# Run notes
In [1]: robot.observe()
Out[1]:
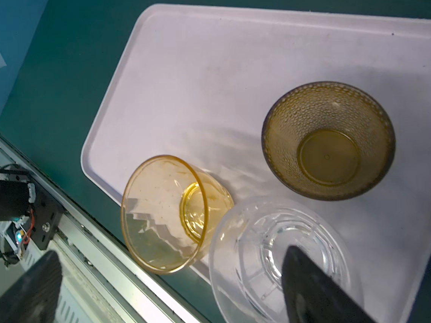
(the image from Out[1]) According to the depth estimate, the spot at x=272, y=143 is 20 cm from the camera.
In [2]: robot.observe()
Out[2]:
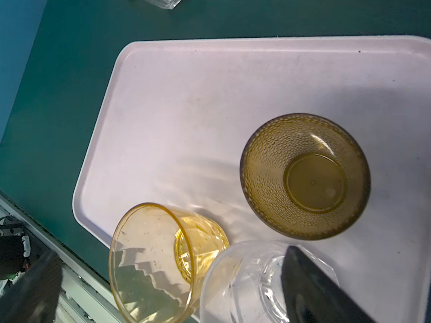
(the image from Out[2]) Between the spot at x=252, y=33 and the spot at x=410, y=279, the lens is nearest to the spot at x=410, y=279.
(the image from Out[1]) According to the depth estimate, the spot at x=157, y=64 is 35 cm from the camera.
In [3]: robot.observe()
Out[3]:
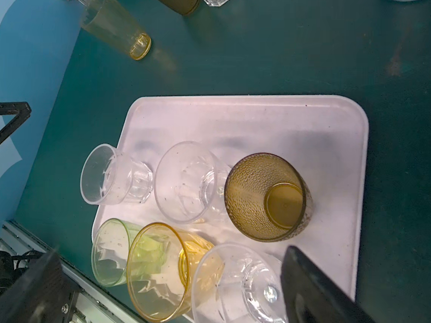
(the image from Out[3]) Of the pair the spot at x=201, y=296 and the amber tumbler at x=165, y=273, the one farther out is the amber tumbler at x=165, y=273.
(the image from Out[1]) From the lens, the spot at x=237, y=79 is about 30 cm away.
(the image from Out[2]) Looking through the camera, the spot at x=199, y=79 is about 32 cm away.
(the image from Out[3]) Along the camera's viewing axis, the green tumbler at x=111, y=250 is 34 cm out.
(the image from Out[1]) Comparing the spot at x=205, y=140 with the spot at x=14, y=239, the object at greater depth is the spot at x=14, y=239.
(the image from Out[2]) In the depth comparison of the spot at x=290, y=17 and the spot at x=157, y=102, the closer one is the spot at x=290, y=17.
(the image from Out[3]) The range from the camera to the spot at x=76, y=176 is 54 cm.
